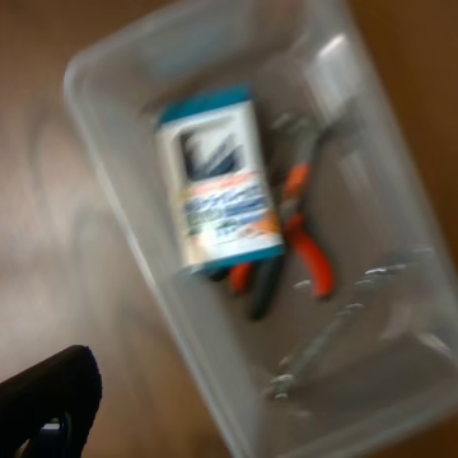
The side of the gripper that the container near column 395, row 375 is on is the right.
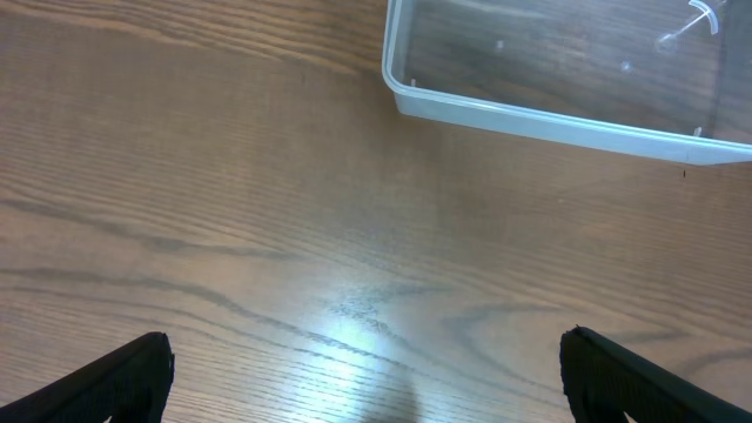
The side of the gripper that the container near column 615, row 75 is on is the right.
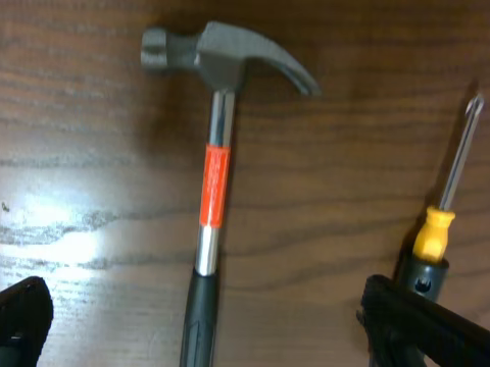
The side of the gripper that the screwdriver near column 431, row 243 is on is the right.
